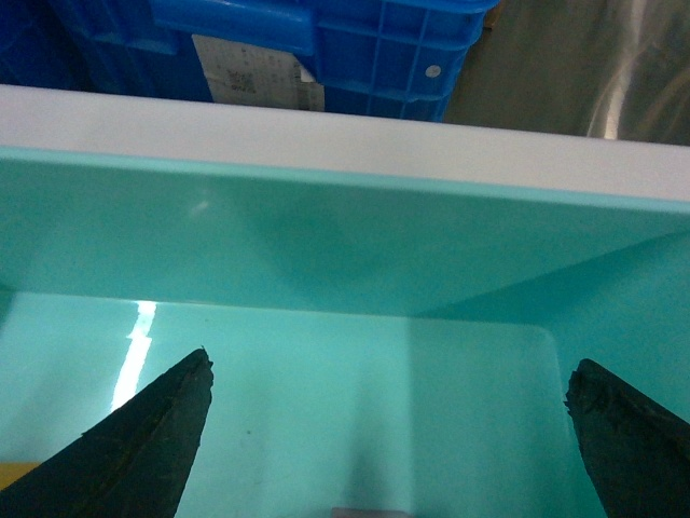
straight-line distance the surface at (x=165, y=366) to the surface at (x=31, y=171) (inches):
4
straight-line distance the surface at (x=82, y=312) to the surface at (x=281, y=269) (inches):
4
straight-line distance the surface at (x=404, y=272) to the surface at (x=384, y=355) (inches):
2
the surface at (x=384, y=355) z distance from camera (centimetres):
20
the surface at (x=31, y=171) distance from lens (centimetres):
12
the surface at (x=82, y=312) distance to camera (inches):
8
